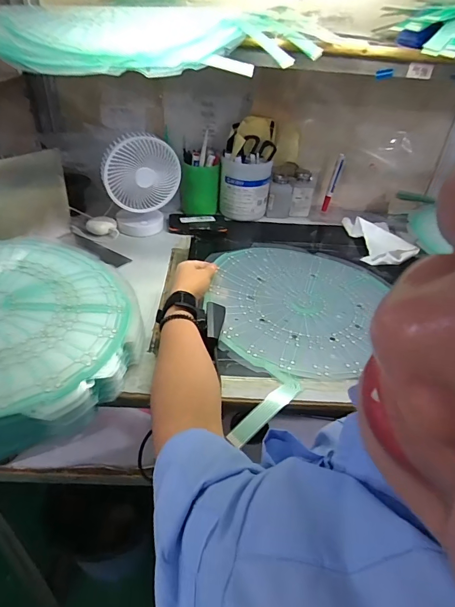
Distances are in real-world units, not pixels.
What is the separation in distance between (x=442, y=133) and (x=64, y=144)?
857mm

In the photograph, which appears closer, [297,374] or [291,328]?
[297,374]

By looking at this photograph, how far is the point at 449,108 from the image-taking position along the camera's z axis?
83.8 centimetres

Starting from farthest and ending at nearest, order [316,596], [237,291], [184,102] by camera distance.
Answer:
[184,102] → [237,291] → [316,596]

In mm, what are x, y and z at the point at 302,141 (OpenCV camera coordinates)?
(183, -398, 929)

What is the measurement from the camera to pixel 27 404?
0.375 m

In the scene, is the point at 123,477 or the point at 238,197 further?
the point at 238,197

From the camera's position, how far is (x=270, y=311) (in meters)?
0.620

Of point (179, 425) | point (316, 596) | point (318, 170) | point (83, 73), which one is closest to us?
point (316, 596)

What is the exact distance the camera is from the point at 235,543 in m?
0.189

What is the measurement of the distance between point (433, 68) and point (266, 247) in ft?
1.277

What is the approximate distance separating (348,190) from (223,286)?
56.1 cm

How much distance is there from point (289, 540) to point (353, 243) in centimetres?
76.2

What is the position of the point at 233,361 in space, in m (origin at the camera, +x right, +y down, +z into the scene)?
(0.008, 0.080, 0.527)

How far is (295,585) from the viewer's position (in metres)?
0.165

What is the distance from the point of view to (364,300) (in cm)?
66.0

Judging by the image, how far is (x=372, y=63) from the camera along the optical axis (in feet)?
1.867

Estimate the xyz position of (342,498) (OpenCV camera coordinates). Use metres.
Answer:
(0.058, 0.098, 0.190)

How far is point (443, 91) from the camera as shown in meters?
0.810

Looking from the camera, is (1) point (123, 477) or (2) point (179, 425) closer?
(2) point (179, 425)

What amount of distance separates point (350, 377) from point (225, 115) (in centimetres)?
66.4

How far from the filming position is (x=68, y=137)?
0.806 metres

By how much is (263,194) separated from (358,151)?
0.941 feet
